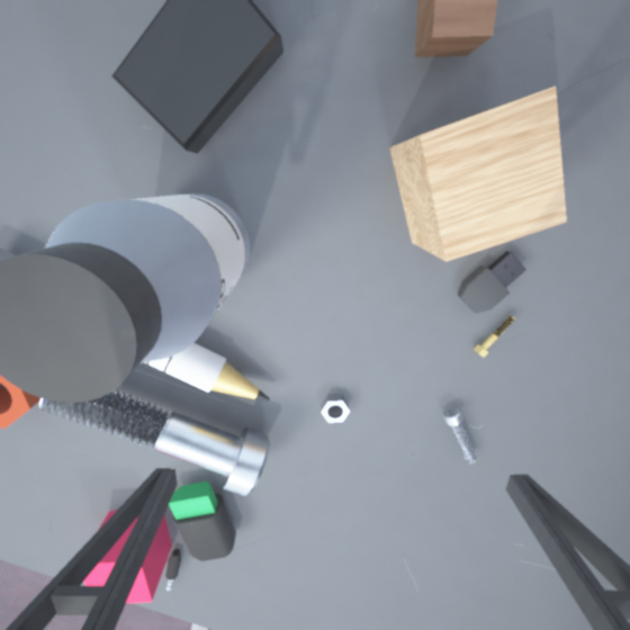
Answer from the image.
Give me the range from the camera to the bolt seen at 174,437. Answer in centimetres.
Looks like 16.8 centimetres.
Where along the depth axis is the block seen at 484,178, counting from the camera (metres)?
0.114 metres.
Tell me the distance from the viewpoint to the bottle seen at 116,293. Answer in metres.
Somewhere near 0.064 metres.
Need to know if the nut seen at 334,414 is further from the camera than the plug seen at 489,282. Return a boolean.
True
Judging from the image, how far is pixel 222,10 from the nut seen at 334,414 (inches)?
6.9 inches
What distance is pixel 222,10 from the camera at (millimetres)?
Around 116 millimetres.
